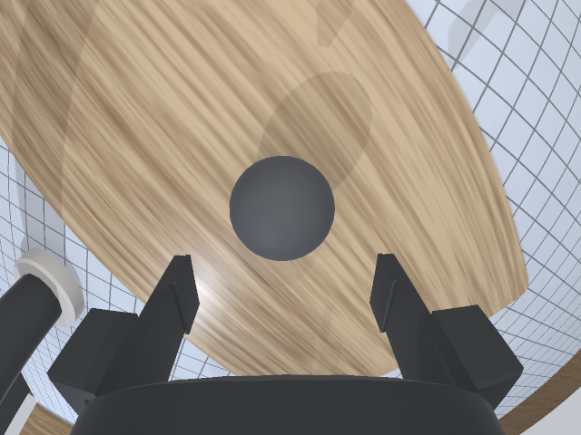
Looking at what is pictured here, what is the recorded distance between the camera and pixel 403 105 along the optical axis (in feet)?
0.523

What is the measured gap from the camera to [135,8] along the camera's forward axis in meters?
0.135

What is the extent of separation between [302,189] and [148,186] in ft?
0.381

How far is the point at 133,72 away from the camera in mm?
154

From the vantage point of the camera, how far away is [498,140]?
0.165 meters

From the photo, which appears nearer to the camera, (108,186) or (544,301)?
(108,186)

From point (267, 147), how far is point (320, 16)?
0.084m

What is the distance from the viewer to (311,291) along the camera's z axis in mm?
221

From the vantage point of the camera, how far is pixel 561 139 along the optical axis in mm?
158

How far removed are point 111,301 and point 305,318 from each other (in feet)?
0.606

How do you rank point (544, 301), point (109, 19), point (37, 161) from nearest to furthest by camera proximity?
point (109, 19)
point (37, 161)
point (544, 301)

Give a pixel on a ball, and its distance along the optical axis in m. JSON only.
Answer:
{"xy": [281, 207], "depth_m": 0.132}

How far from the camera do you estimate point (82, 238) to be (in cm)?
21.0

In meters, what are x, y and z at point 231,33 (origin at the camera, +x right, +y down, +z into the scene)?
(-0.034, -0.105, 0.145)

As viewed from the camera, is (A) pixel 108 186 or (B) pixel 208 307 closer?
(A) pixel 108 186

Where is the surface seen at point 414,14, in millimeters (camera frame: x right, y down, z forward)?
(72, -118, 134)

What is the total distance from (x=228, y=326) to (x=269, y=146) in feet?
0.521

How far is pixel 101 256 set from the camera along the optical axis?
21.7 cm
